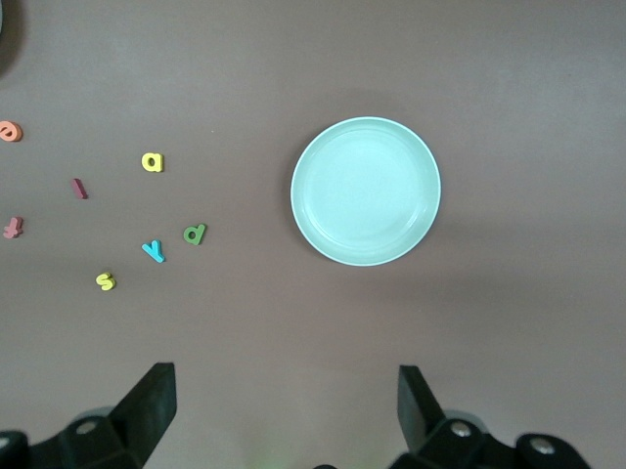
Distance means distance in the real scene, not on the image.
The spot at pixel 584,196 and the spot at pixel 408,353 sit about 34.1 cm from each other.
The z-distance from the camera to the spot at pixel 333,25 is 47.1 cm.
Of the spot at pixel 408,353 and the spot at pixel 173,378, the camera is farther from the spot at pixel 408,353.
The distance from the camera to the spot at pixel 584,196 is 53.1 cm.
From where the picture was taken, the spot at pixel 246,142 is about 50.7 cm away.
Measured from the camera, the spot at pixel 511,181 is 52.4 cm away.
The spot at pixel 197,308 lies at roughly 57.0 cm from the camera.
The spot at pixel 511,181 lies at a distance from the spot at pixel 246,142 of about 36.8 cm.
